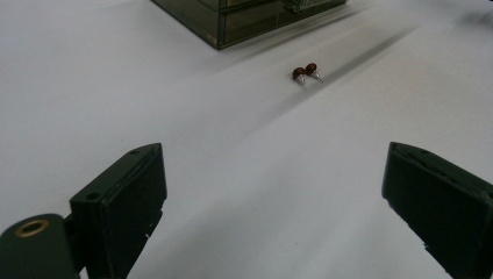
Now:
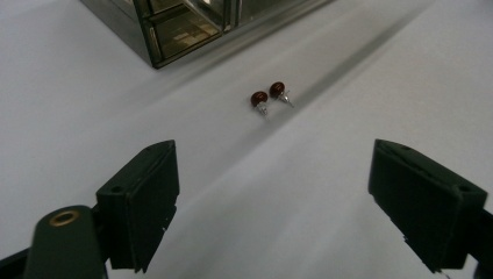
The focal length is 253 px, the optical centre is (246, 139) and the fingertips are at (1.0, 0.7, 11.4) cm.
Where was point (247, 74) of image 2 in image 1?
[286, 59]
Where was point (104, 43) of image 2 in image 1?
[174, 31]
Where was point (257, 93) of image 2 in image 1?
[297, 68]
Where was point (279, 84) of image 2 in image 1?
[313, 64]
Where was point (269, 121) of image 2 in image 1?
[306, 89]
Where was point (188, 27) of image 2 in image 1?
[246, 22]
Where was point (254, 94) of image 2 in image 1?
[295, 69]
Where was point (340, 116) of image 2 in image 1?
[357, 91]
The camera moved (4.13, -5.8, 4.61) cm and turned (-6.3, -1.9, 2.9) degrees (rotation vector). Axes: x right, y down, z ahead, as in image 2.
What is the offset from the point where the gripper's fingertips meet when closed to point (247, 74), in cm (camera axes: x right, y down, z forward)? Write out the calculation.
In image 1: (286, 59)
Lens distortion: small
Without the rotation = (286, 59) rotated by (6.3, 1.9, -2.9) degrees = (292, 24)
Disparity in y = 24 − 74 = -50 px
Pixels from centre = 24 − 139 = -115 px
Depth = (focal length × move down − pixels from centre × move ahead) ÷ disparity = (253 × (-5.8) − (-115) × 4.61) ÷ (-50) = (-1467.4 − (-530.15)) ÷ (-50) = -937.25 ÷ (-50) = 18.7 cm
Right of the camera = (x − centre x) × depth ÷ focal length = (247 − 246) × 18.7 ÷ 253 = 0.1 cm
Down from the camera = (y − centre y) × depth ÷ focal length = (74 − 139) × 18.7 ÷ 253 = -4.8 cm
Offset = (right, down, depth) − fingertips = (0.1, -4.8, 18.7) − (1.0, 0.7, 11.4) = (-0.9, -5.5, 7.3) cm
Between the fingers? no
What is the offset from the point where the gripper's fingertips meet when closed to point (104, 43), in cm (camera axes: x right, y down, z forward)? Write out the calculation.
In image 1: (174, 31)
Lens distortion: small
Without the rotation = (174, 31) rotated by (6.3, 1.9, -2.9) degrees = (173, 1)
Disparity in x = 173 − 104 = 69 px
Pixels from centre = 173 − 246 = -73 px
Depth = (focal length × move right − pixels from centre × move ahead) ÷ disparity = (253 × 4.13 − (-73) × 4.61) ÷ 69 = (1044.89 − (-336.53)) ÷ 69 = 1381.42 ÷ 69 = 20.0 cm
Right of the camera ≈ -11.4 cm
Down from the camera ≈ -7.7 cm
Offset = (right, down, depth) − fingertips = (-11.4, -7.7, 20.0) − (1.0, 0.7, 11.4) = (-12.4, -8.4, 8.6) cm
Between the fingers? no
